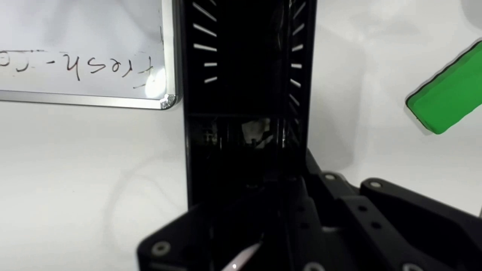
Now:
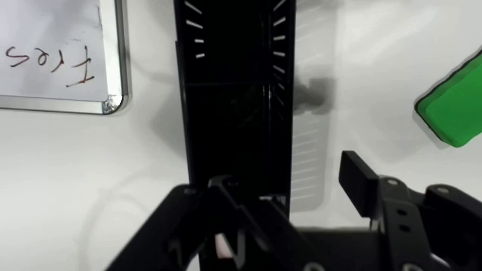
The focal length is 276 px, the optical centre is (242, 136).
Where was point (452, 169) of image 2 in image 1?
[435, 150]
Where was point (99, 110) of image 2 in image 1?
[158, 106]
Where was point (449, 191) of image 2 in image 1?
on the gripper
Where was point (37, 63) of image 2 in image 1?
[111, 70]
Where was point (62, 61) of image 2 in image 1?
[131, 69]
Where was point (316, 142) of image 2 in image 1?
[327, 130]
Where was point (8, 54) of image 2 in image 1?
[89, 63]
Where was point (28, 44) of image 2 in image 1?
[105, 56]
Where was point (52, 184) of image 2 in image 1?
[117, 164]
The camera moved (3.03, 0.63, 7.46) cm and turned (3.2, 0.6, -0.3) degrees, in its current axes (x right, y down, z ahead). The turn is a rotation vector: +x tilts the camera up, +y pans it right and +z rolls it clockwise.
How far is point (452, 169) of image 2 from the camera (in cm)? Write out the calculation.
Match in image 1: (435, 150)
Lens distortion: small
Corrected for the turn = (435, 150) rotated by (-3.2, -0.6, 0.3) degrees = (431, 166)
Disparity in x = 431 - 452 = -21 px
Pixels from centre = 431 - 242 = 189 px
Depth = (focal length × move right - pixels from centre × move ahead) / disparity = (276 × 3.03 - 189 × 7.46) / (-21) = (836.28 - 1409.94) / (-21) = -573.66 / (-21) = 27.3 cm
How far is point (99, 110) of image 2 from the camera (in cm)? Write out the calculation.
Match in image 1: (158, 106)
Lens distortion: small
Corrected for the turn = (158, 106) rotated by (-3.2, -0.6, 0.3) degrees = (155, 121)
Disparity in x = 155 - 99 = 56 px
Pixels from centre = 155 - 242 = -87 px
Depth = (focal length × move right - pixels from centre × move ahead) / disparity = (276 × 3.03 - (-87) × 7.46) / 56 = (836.28 - (-649.02)) / 56 = 1485.3 / 56 = 26.5 cm
